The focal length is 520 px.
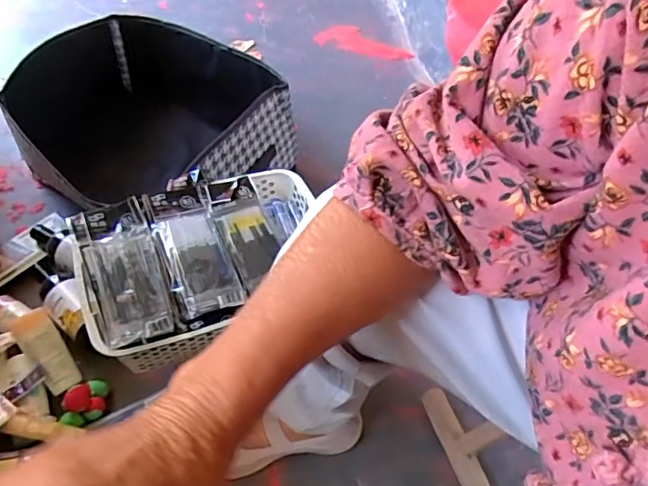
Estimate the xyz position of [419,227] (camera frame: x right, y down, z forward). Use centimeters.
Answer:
(5.4, -0.9, 29.5)

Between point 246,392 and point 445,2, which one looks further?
point 445,2

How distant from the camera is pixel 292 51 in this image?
1.266 metres

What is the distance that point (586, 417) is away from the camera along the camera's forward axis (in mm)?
254

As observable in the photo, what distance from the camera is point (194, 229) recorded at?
62.4 cm

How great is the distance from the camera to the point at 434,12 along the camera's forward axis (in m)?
1.186

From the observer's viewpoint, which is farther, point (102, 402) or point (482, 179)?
point (102, 402)

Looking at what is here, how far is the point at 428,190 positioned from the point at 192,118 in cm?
85.4

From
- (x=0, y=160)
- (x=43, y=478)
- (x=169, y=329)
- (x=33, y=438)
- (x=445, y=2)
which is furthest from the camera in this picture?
(x=445, y=2)

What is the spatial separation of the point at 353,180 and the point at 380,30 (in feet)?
3.924

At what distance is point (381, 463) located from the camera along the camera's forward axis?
2.346ft

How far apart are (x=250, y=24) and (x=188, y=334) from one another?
1.033m

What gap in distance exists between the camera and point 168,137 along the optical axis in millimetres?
1048

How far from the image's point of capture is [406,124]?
0.952ft

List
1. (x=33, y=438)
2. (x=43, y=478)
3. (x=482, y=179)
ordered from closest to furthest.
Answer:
(x=43, y=478), (x=482, y=179), (x=33, y=438)

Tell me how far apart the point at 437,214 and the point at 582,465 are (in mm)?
148

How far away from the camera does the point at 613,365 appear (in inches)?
8.74

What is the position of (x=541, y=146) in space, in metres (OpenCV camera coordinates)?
(0.099, -0.044, 0.235)

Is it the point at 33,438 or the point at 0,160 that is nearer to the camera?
the point at 33,438

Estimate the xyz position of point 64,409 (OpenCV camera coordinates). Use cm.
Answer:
(-35.0, 22.5, 69.9)

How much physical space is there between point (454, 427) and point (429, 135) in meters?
0.547

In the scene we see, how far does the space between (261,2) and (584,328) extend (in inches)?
54.71

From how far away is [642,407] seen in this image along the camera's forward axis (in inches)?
8.91
